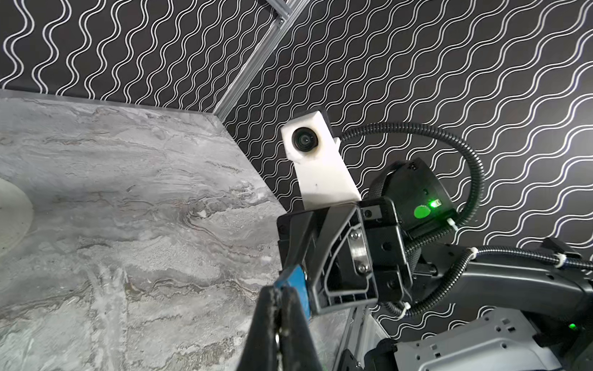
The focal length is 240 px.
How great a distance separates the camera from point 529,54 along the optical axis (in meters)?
0.500

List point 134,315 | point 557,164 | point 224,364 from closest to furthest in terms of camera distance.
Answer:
point 134,315 → point 224,364 → point 557,164

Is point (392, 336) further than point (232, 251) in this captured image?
Yes

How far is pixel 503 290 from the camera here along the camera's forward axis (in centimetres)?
29.8

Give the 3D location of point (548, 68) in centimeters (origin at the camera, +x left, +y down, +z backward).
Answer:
(-50.2, -21.9, -49.3)

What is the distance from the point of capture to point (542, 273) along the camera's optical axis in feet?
0.995

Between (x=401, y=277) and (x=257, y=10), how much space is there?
2.332 ft

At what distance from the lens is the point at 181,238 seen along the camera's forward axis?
451 millimetres

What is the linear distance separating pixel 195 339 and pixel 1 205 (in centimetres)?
30.1

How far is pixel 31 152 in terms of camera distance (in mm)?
342

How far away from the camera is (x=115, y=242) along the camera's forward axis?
0.363m

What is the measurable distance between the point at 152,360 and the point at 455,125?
2.306 feet

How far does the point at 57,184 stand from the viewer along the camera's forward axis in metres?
0.346

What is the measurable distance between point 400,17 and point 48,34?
2.428 ft

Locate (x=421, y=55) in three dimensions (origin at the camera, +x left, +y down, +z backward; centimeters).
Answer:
(-30.3, -30.0, -58.2)

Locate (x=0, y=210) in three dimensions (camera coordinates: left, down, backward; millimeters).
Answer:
(364, 29, -277)

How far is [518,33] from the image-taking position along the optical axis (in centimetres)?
50.0

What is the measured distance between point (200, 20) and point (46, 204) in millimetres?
476

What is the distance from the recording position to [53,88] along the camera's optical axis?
43.6cm

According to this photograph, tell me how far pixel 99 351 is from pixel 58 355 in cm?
3.8

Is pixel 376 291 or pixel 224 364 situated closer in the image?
pixel 376 291

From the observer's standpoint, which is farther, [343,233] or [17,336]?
[17,336]

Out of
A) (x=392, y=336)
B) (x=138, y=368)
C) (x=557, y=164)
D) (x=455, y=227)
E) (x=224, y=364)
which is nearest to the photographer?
(x=455, y=227)
